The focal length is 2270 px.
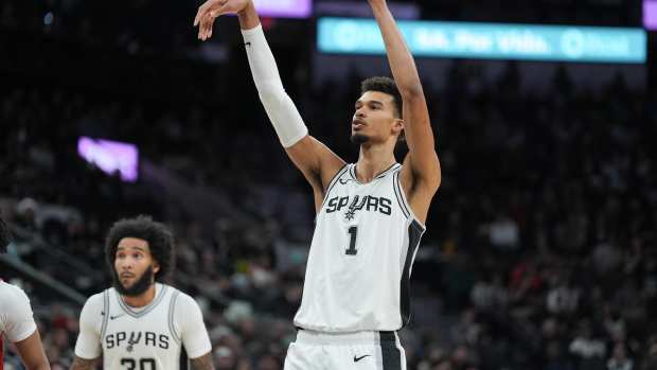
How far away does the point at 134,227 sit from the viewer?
47.5 ft

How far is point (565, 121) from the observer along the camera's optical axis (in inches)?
1992

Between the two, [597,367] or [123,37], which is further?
[123,37]

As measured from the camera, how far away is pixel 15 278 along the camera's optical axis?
26203 millimetres

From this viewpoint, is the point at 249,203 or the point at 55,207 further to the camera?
the point at 249,203

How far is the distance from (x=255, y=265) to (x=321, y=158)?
2629cm

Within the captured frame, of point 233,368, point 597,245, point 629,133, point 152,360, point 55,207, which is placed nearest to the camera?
point 152,360

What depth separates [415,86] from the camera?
10687 millimetres

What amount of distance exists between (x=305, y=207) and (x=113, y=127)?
508cm

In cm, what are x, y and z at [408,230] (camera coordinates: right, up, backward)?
(38, -22, -1090)

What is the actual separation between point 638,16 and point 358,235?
37.9 metres

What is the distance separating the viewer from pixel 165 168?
47312mm

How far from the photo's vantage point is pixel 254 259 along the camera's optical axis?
126 ft

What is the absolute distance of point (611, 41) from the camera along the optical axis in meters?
44.6

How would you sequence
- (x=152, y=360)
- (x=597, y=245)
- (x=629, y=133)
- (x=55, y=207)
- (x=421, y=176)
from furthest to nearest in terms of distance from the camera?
(x=629, y=133) → (x=597, y=245) → (x=55, y=207) → (x=152, y=360) → (x=421, y=176)

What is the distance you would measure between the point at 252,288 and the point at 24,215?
18.2 feet

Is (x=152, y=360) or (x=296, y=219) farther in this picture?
(x=296, y=219)

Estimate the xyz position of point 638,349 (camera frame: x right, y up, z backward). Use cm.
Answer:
(416, -220, -3048)

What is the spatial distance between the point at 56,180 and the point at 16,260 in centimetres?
857

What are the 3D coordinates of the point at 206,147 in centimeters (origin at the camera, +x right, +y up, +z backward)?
(-264, 80, -4894)

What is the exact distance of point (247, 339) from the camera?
1203 inches

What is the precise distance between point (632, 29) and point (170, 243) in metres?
31.1

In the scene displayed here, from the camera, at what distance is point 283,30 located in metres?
60.3
